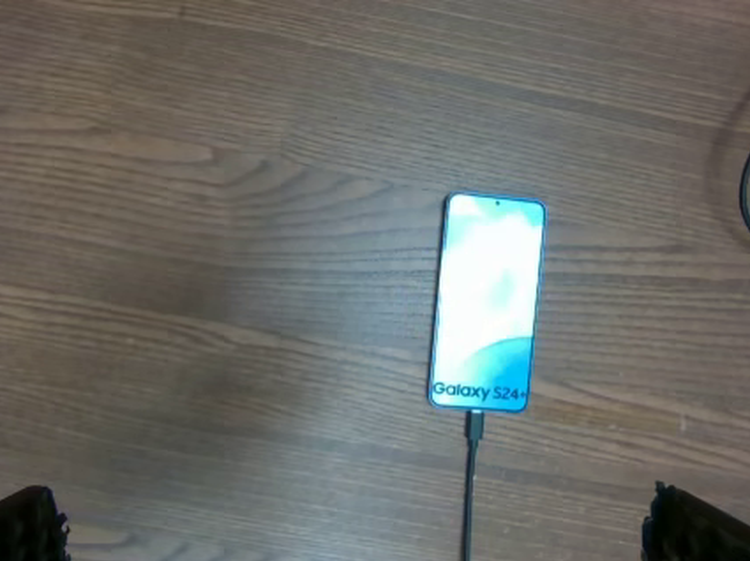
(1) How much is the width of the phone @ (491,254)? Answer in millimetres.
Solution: Roughly 72mm.
